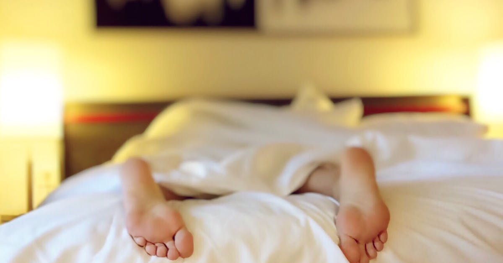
Operator: wondering how long the wooden headboard is
Give it in meters. Answer in JSON.
Robot: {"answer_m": 1.70}
